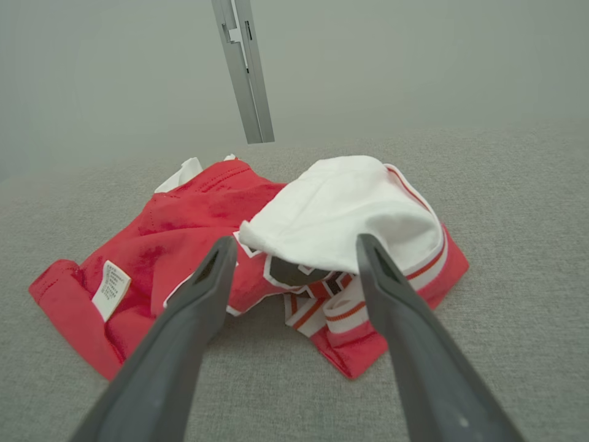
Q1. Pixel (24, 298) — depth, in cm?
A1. That's 23.9 cm.

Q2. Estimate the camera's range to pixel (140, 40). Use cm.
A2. Around 65.7 cm.

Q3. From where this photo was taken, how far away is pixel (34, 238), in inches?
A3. Roughly 12.2 in.

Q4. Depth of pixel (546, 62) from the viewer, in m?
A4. Pixel (546, 62) sits about 0.591 m away.

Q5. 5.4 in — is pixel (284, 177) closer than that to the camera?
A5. no

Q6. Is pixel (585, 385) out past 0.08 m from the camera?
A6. yes

